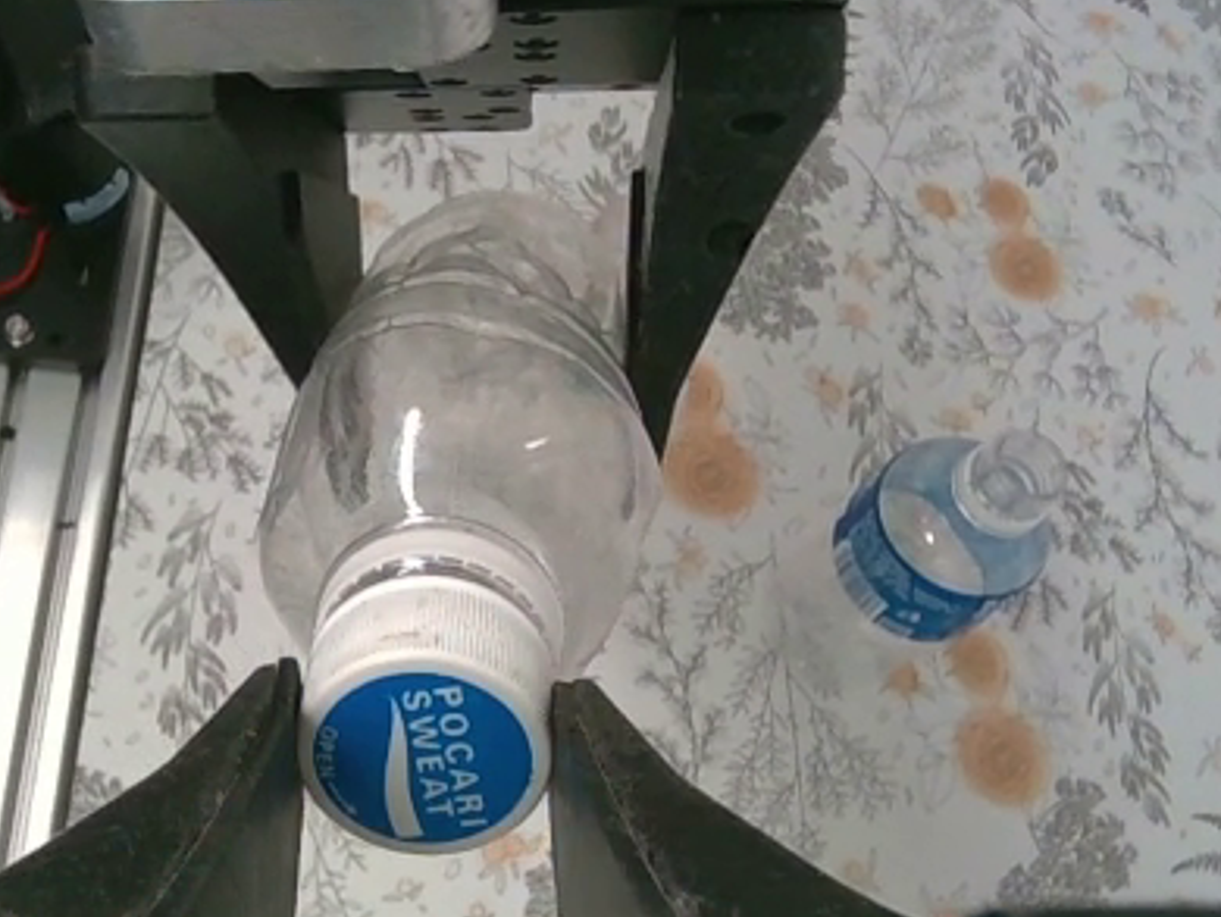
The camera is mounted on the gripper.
Operator: Report the point-to-point distance between the labelled bottle at (461, 496) and the white bottle cap at (433, 668). I need it in m.
Robot: 0.040 meters
Operator: Give me the width of the white bottle cap, please. I need it in m.
Robot: 0.027 meters
Operator: Could you estimate how far the blue-labelled bottle at (943, 536) is from the camera (m)?
Robot: 0.415 meters
Operator: Grasp planning: width of the blue-labelled bottle at (943, 536) (m)?
Robot: 0.060 meters
